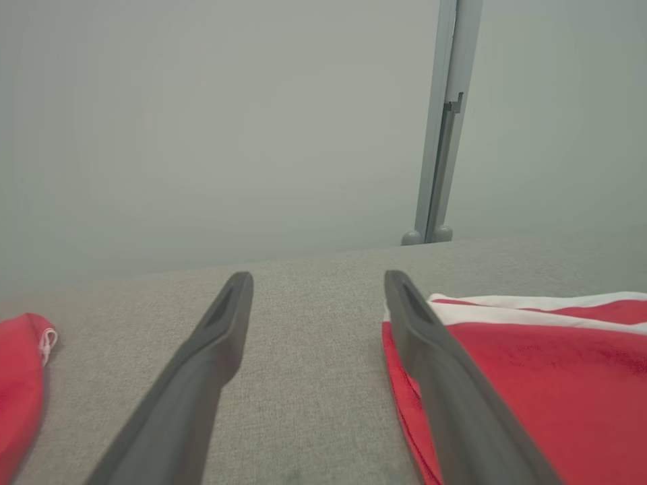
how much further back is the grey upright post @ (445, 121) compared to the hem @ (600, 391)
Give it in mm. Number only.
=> 449
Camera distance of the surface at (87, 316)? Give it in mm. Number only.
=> 292
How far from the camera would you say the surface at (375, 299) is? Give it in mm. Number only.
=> 288
